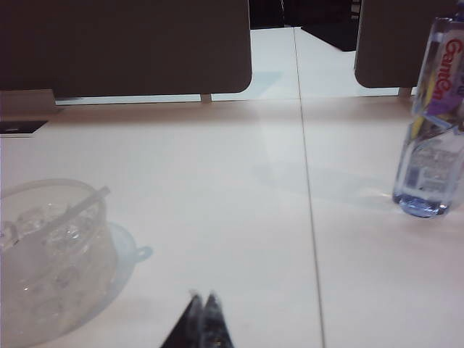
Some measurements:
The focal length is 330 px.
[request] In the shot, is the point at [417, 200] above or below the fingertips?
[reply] Above.
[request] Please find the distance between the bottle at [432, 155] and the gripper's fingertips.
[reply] 33.3 cm.
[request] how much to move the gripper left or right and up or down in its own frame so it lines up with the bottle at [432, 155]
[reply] Right by 20.8 cm / down by 8.3 cm.
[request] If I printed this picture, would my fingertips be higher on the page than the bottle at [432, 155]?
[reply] No.
